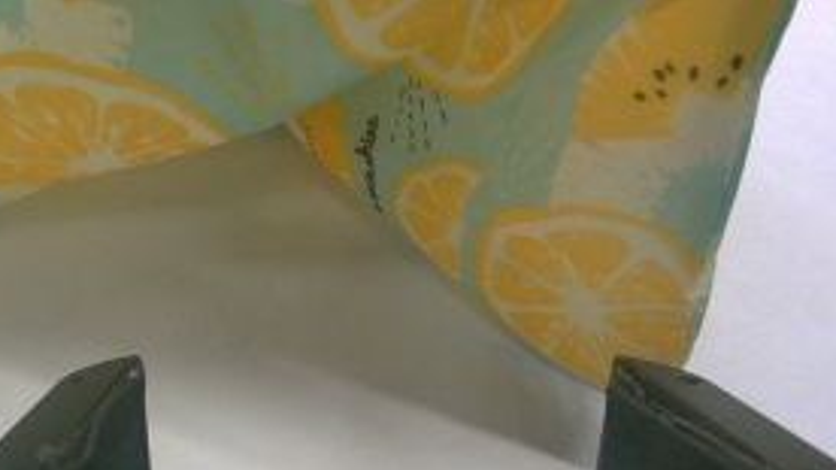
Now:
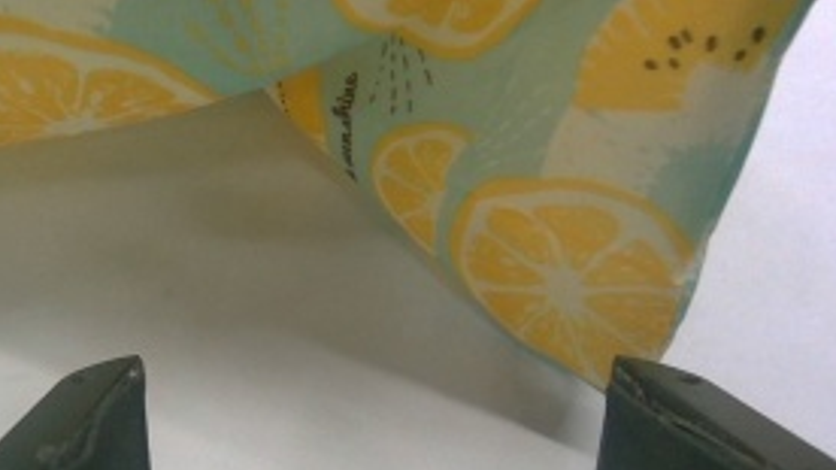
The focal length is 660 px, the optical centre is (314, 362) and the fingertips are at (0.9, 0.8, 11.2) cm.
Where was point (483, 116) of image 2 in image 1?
[494, 151]
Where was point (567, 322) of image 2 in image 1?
[590, 339]
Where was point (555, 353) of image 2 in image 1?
[582, 368]
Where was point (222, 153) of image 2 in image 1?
[255, 191]
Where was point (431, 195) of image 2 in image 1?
[452, 225]
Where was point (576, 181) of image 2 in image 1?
[583, 207]
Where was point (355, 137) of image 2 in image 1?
[378, 175]
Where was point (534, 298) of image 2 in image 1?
[557, 317]
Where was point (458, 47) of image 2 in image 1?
[470, 88]
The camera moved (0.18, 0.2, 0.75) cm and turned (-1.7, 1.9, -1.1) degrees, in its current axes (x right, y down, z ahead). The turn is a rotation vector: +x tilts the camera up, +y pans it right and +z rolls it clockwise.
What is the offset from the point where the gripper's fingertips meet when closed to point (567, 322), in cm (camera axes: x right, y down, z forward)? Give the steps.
In image 1: (590, 339)
Lens distortion: small
With the camera's turn undone = (590, 339) rotated by (1.7, -1.9, 1.1) degrees = (566, 325)
Parallax in y = 325 - 322 = 3 px, too small to triangulate
Depth ≈ 12.8 cm
Right of the camera = (x - centre x) · depth / focal length = (567 - 314) · 12.8 / 660 = 4.9 cm
Down from the camera = (y - centre y) · depth / focal length = (322 - 362) · 12.8 / 660 = -0.8 cm
From the fingertips = (right, down, depth) - fingertips = (4.9, -0.8, 12.8) - (0.9, 0.8, 11.2) = (4.0, -1.6, 1.6) cm
Between the fingers? no
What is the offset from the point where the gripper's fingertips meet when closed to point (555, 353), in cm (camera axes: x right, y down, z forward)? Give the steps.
In image 1: (582, 368)
Lens distortion: small
With the camera's turn undone = (582, 368) rotated by (1.7, -1.9, 1.1) degrees = (557, 353)
Parallax in x = 557 - 555 = 2 px, too small to triangulate
Depth ≈ 14.0 cm
Right of the camera = (x - centre x) · depth / focal length = (555 - 314) · 14.0 / 660 = 5.1 cm
Down from the camera = (y - centre y) · depth / focal length = (353 - 362) · 14.0 / 660 = -0.2 cm
From the fingertips = (right, down, depth) - fingertips = (5.1, -0.2, 14.0) - (0.9, 0.8, 11.2) = (4.2, -1.0, 2.8) cm
Between the fingers? no
